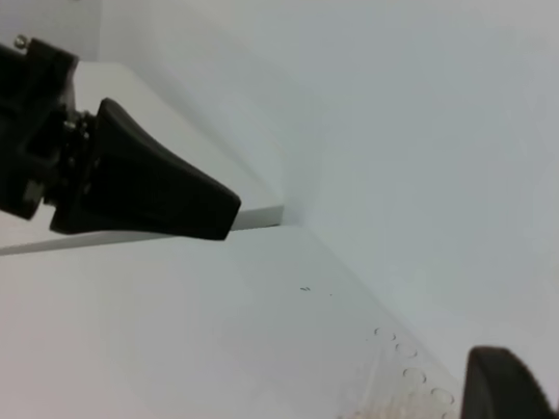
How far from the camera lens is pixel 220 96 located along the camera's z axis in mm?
1048

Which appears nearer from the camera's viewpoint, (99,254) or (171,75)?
(99,254)

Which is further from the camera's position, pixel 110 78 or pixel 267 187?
pixel 110 78

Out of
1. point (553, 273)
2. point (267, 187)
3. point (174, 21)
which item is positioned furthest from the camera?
point (174, 21)

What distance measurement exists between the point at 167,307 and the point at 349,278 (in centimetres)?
24.5

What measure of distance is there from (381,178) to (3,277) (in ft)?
1.405

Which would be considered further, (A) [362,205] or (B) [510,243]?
(A) [362,205]

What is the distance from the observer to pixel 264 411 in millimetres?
565

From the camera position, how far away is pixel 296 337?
2.193ft

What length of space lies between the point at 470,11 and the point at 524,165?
0.525ft

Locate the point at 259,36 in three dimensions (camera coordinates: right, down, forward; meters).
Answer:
(-0.029, -0.251, 0.933)

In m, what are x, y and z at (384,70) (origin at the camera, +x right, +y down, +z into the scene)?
(0.120, -0.159, 0.726)

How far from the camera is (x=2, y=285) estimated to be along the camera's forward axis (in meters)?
0.640

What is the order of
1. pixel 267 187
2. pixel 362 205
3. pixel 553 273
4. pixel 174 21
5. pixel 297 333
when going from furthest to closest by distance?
pixel 174 21, pixel 267 187, pixel 362 205, pixel 297 333, pixel 553 273

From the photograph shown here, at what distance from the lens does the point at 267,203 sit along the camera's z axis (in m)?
0.928

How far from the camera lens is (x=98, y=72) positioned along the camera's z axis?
1.232 m

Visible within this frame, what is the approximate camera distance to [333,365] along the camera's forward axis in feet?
2.107

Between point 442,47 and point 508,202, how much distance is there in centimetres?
17.4

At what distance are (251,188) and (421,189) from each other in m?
0.326

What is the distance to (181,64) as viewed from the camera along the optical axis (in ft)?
3.764

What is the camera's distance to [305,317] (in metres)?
0.702

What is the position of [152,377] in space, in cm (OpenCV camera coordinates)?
(-11.5, 15.3, 57.2)

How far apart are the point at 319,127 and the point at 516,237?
1.063ft
